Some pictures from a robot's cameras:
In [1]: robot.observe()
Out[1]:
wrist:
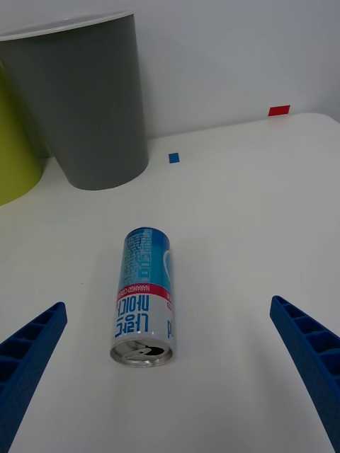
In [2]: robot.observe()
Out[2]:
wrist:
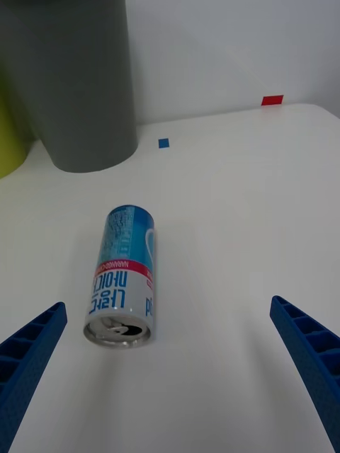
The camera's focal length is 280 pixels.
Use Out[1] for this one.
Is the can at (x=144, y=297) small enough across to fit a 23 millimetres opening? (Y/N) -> N
